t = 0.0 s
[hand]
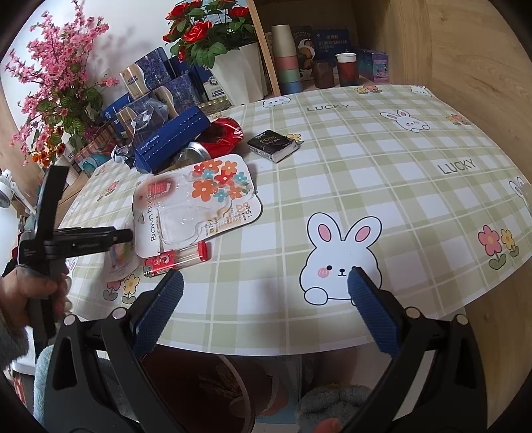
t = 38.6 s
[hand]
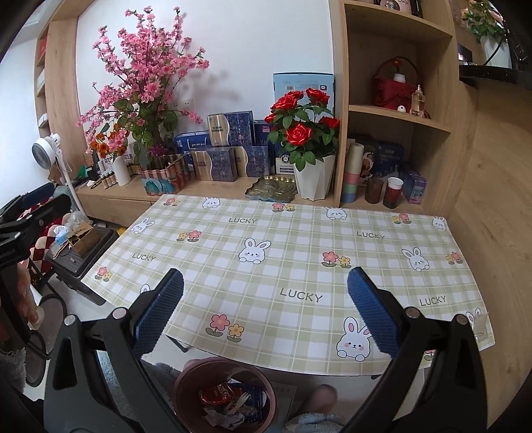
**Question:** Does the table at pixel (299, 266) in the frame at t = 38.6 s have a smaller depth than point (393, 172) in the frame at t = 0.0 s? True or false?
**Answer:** False.

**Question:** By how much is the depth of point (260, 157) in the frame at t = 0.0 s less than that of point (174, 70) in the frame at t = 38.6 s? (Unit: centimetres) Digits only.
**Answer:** 52

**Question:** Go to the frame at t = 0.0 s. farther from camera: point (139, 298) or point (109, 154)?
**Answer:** point (109, 154)

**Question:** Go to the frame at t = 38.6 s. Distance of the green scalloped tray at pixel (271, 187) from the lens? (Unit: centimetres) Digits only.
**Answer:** 91

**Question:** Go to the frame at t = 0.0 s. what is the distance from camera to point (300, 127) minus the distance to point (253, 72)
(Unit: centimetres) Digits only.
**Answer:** -16

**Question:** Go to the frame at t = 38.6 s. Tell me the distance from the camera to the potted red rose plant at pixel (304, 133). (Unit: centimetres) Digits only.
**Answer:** 58

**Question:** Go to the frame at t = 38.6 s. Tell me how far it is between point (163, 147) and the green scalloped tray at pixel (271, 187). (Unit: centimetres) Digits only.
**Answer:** 71

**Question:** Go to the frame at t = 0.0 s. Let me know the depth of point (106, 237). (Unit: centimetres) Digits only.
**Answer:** 19

